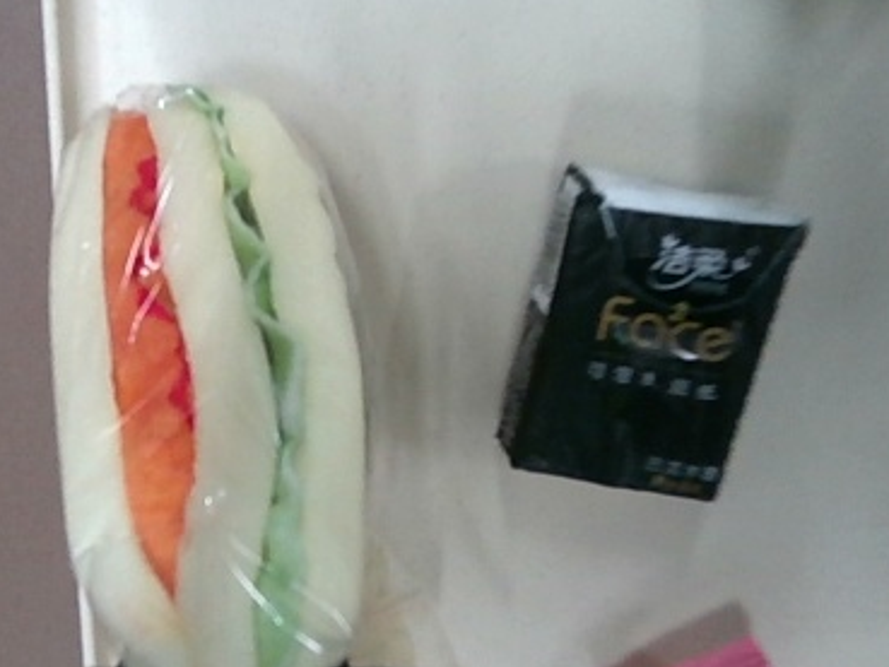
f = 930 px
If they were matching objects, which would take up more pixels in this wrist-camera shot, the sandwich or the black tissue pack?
The sandwich
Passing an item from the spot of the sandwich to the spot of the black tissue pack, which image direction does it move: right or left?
Right
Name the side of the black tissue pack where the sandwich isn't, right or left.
Right
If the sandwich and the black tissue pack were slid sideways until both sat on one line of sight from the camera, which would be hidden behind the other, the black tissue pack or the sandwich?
The black tissue pack
